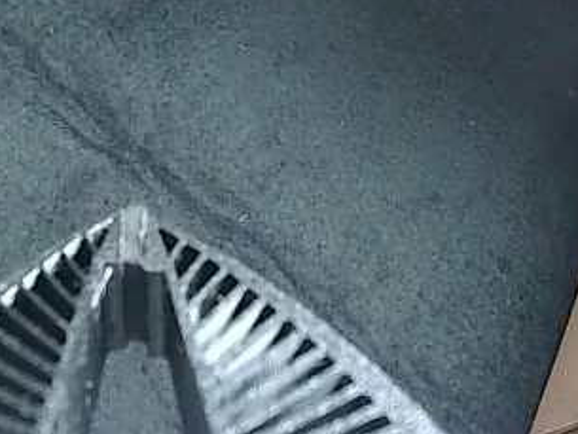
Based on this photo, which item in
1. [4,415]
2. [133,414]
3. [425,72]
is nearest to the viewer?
[4,415]

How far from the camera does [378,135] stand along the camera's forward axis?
365 millimetres

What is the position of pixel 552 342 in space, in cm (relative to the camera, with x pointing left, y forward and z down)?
(-10.1, 34.6, 4.8)

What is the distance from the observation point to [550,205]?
1.277 feet

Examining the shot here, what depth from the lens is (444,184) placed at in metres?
0.366

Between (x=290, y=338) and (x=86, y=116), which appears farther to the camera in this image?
(x=86, y=116)

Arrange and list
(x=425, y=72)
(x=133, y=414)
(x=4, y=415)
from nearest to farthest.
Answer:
(x=4, y=415) → (x=133, y=414) → (x=425, y=72)

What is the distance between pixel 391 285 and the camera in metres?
0.325

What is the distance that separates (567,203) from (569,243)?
2.2 centimetres

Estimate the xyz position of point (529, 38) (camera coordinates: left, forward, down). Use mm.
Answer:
(-128, 460, -95)

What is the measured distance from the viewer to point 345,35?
39.5cm

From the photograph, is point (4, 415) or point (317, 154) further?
point (317, 154)

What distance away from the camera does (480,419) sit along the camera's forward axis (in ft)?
1.036

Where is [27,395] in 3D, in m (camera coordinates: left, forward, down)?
(0.030, 0.098, 0.020)

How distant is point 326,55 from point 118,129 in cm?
11.6

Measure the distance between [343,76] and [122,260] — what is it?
0.890 ft

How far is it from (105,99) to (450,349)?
156 mm

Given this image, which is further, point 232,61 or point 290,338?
point 232,61

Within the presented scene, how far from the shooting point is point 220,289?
11.6 centimetres

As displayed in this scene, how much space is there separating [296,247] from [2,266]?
4.15 inches

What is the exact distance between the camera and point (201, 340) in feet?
0.354

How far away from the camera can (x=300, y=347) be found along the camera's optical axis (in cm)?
10.5

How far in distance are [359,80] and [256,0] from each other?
59mm
